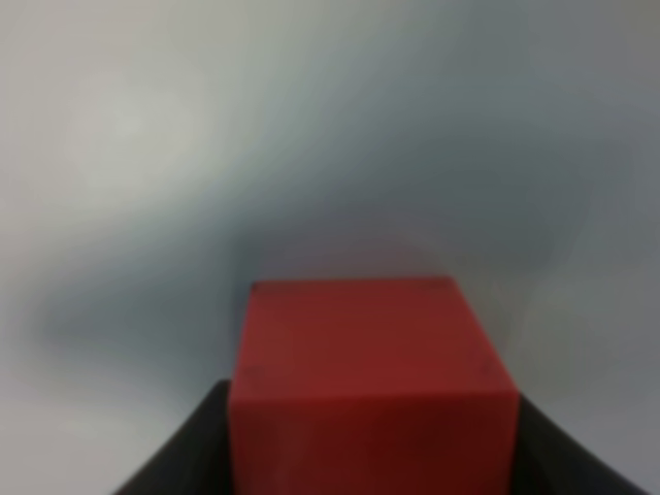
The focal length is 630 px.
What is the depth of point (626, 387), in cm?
14.8
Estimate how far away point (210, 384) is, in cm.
14.3
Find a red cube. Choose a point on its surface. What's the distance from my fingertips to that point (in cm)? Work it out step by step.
Where the fingertips would meet: pixel (345, 404), depth ~ 12.0 cm
Red cube: pixel (371, 383), depth ~ 10.5 cm
Ahead = object depth - fingertip depth = 10.5 - 12.0 = -1.5 cm
Right of the fingertips ~ 0.4 cm
Down from the fingertips ~ -0.7 cm
Distance = sqrt(ahead**2 + right**2 + down**2) = sqrt((-1.5)**2 + 0.4**2 + (-0.7)**2) = 1.7 cm
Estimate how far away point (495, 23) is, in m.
0.118
